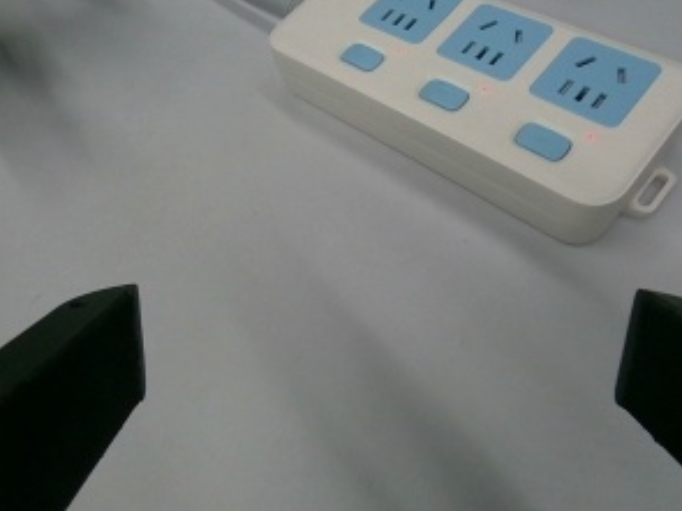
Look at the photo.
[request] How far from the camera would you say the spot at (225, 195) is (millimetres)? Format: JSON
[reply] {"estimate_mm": 231}
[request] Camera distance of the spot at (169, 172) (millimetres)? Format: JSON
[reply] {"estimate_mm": 244}
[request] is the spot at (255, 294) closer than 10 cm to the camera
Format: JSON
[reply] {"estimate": false}
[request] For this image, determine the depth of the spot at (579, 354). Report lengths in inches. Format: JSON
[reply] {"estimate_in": 6.7}
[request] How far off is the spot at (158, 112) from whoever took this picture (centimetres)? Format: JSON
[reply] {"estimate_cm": 26.7}
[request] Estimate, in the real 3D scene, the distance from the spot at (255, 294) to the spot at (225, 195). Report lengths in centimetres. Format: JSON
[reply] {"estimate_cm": 5.4}
